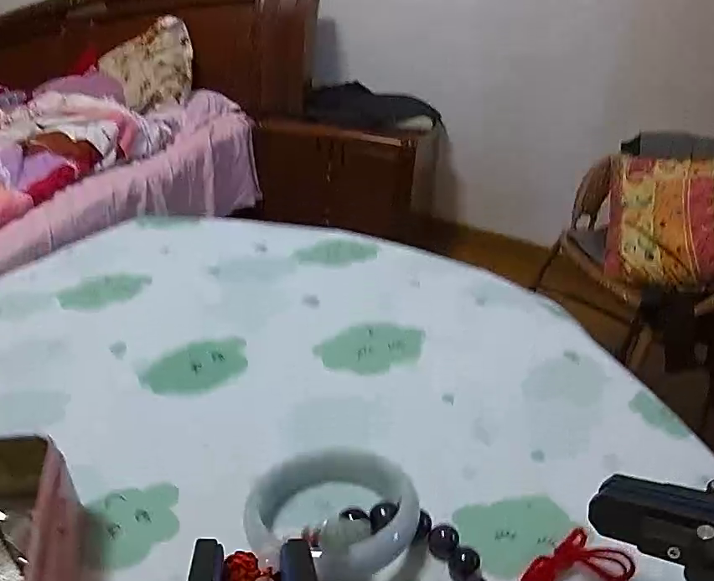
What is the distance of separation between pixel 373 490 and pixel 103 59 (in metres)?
2.00

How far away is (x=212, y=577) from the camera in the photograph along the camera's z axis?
90 millimetres

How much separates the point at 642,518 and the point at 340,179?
156.6cm

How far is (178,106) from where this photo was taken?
1.58m

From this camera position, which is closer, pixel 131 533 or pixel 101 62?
pixel 131 533

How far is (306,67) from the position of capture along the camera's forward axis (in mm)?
1695

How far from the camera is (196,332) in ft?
1.07

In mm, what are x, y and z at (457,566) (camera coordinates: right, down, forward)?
(47, 111, 192)

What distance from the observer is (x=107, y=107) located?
130.3cm

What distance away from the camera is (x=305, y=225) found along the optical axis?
1.75 meters

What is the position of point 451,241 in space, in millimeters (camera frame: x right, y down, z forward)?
(377, -206, 2040)

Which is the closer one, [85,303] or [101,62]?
[85,303]

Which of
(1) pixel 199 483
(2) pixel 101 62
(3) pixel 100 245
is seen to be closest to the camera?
(1) pixel 199 483

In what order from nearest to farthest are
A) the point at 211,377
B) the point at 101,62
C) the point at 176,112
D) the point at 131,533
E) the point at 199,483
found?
the point at 131,533 → the point at 199,483 → the point at 211,377 → the point at 176,112 → the point at 101,62

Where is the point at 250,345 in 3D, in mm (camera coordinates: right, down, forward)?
(-66, 34, 317)

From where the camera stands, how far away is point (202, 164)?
55.86 inches

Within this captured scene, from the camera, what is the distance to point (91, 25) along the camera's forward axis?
179.0cm

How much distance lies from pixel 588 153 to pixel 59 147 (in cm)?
170.8

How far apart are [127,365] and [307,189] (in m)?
1.45

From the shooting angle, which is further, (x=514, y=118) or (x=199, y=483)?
(x=514, y=118)

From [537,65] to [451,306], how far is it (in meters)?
1.66

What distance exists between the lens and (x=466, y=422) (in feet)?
0.90

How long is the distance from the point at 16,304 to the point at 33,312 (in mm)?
23
